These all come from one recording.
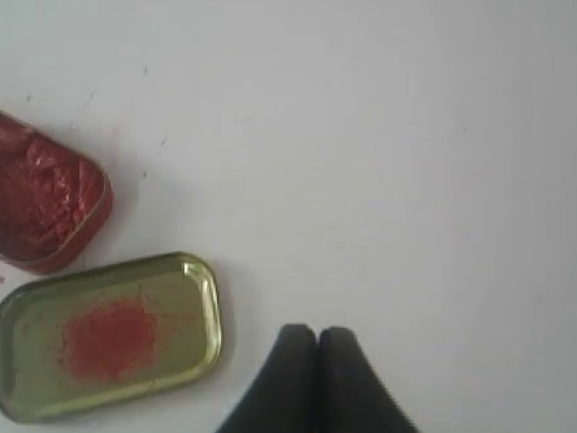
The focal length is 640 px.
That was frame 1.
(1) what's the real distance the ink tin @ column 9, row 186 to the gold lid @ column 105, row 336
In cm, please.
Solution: 12.5cm.
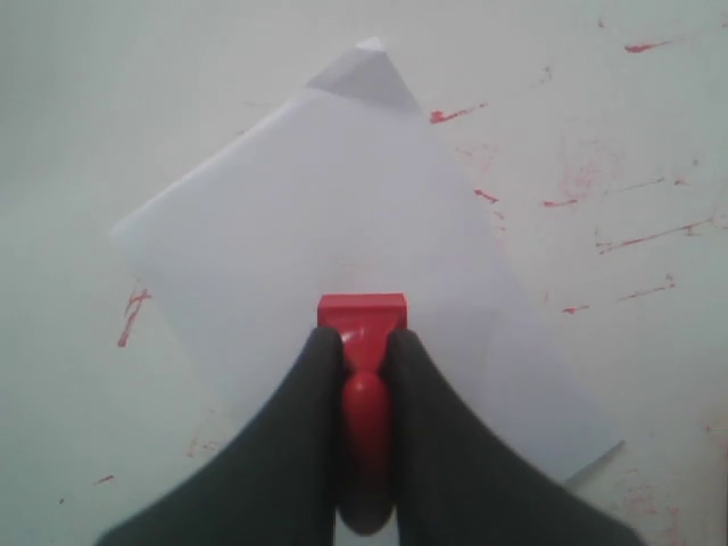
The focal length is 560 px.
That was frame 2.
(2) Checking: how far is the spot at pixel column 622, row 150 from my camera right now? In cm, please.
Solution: 17.5cm.
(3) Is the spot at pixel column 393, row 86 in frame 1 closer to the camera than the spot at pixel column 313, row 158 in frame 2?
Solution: No.
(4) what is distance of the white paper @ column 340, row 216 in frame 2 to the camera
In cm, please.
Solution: 17.8cm.
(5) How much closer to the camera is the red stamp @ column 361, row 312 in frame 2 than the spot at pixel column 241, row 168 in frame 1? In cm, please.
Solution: 32.5cm.
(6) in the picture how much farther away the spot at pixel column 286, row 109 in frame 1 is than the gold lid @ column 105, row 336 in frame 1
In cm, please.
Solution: 7.0cm.
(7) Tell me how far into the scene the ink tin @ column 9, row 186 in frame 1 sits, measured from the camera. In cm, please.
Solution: 44.0cm.
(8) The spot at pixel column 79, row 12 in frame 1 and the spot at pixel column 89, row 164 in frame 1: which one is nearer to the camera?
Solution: The spot at pixel column 89, row 164 in frame 1.
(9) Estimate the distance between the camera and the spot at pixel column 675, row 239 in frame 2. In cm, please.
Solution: 17.6cm.
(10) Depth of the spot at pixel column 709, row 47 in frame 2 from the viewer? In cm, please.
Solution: 17.2cm.
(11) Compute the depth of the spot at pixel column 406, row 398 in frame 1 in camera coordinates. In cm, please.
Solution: 37.9cm.
